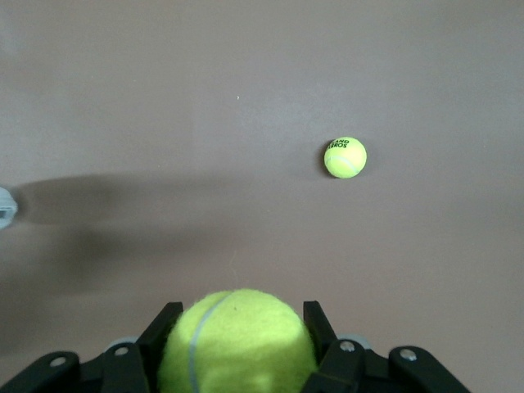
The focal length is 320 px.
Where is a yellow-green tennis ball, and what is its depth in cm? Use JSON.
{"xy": [241, 340], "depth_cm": 10.2}
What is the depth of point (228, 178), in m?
0.55
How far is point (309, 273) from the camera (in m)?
0.59
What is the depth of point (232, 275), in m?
0.58
